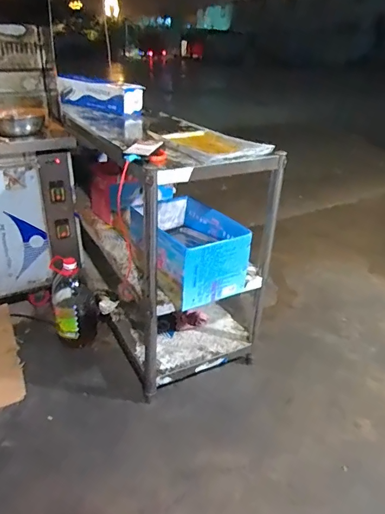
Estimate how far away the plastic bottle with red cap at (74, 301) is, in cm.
155.4
